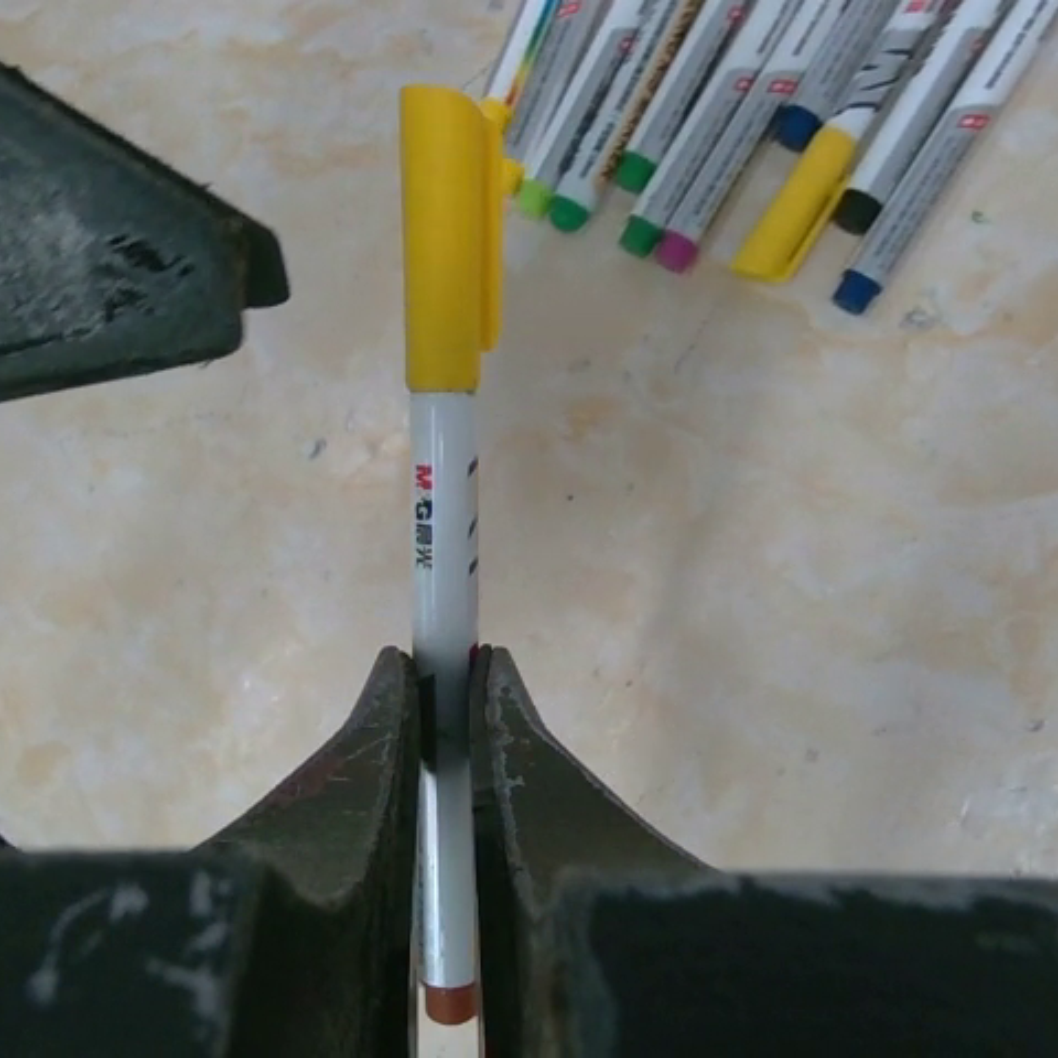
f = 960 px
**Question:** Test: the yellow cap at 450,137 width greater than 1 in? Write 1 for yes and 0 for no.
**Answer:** 0

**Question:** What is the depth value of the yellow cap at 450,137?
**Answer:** Around 5.2 in.

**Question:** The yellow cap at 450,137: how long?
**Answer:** Around 1.6 in.

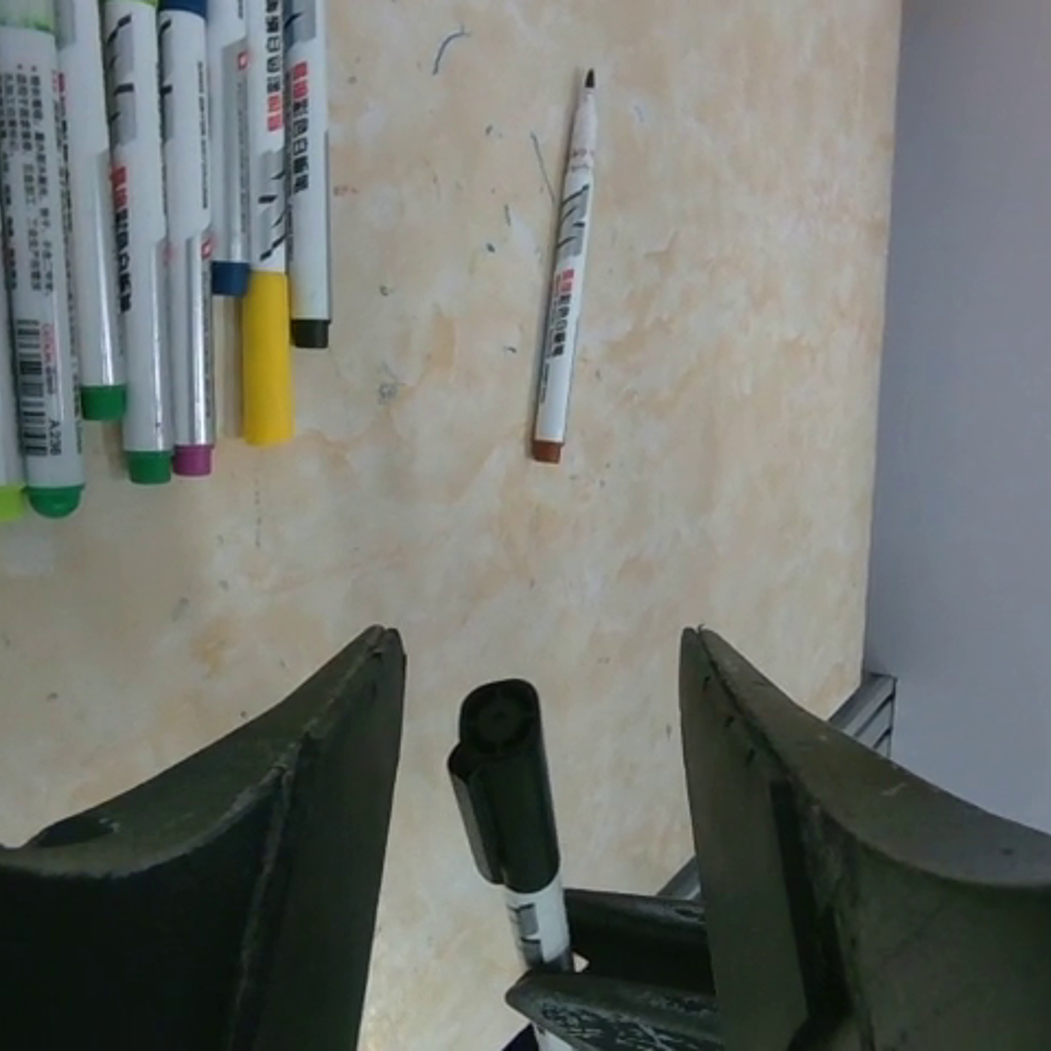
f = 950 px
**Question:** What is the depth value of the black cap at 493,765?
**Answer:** Around 5.1 in.

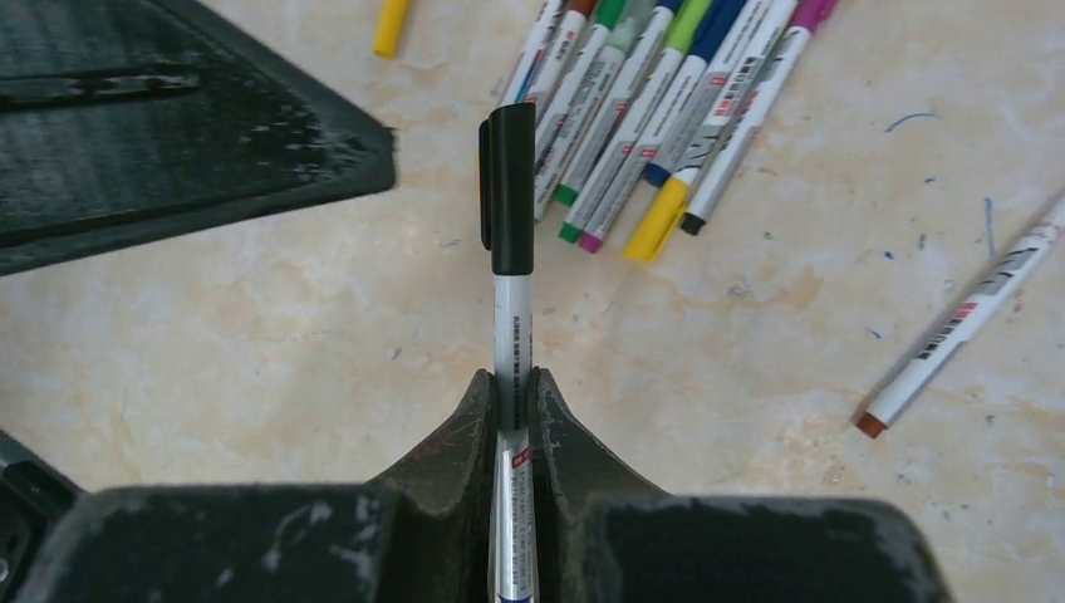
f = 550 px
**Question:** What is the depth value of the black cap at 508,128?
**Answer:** Around 5.2 in.

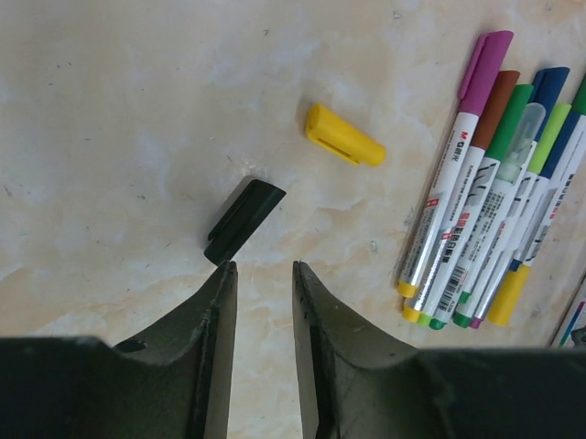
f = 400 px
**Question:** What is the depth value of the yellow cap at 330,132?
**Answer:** Around 6.5 in.

